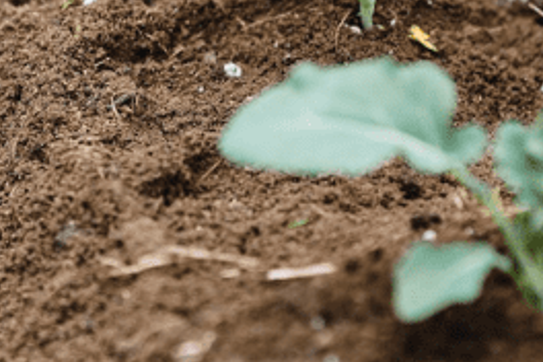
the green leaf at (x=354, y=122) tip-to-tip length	3.6 inches
